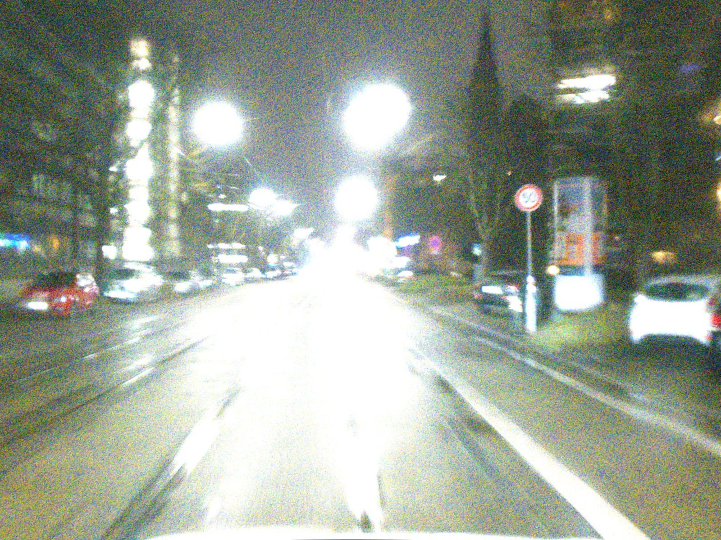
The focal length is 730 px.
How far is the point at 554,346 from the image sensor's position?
1424cm

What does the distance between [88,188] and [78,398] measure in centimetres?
2263

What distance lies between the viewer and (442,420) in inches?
293

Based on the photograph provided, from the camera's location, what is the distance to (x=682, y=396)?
29.7 ft

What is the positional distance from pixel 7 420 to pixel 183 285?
35.2m

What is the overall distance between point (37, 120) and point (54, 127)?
0.66 meters

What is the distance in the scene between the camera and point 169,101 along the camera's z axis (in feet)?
89.0

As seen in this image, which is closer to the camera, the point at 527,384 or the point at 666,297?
the point at 527,384

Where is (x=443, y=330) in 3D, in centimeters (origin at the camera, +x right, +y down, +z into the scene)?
(210, 146, 1843)

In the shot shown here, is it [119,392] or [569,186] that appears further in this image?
[569,186]

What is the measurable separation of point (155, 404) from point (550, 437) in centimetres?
426

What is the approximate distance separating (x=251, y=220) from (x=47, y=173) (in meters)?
49.4

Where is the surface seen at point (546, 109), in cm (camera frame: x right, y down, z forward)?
(435, -360, 1710)

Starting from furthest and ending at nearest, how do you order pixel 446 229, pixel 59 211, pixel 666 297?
pixel 59 211 > pixel 446 229 > pixel 666 297

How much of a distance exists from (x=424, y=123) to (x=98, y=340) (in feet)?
80.3

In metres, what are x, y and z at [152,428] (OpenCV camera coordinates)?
(-1.93, 1.40, 6.71)

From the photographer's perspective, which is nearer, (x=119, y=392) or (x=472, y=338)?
(x=119, y=392)

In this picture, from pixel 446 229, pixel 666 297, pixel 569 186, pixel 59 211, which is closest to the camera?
pixel 666 297

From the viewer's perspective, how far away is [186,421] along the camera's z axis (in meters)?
7.09

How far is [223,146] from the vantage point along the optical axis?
5851 centimetres

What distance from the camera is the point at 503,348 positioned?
1444 cm

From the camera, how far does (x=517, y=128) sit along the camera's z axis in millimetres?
17679

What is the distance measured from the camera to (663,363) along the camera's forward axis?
1228 cm
